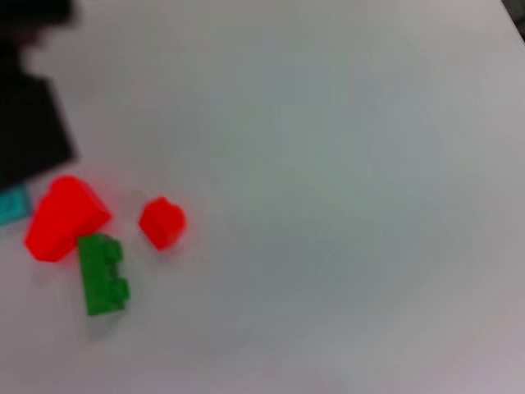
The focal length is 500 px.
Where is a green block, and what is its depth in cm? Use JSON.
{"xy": [107, 290], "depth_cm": 19.5}
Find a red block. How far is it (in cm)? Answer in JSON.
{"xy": [71, 213], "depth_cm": 20.0}
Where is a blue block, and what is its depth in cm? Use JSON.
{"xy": [15, 208], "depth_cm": 21.3}
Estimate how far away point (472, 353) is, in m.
0.197
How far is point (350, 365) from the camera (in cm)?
19.9
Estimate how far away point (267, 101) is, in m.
0.218
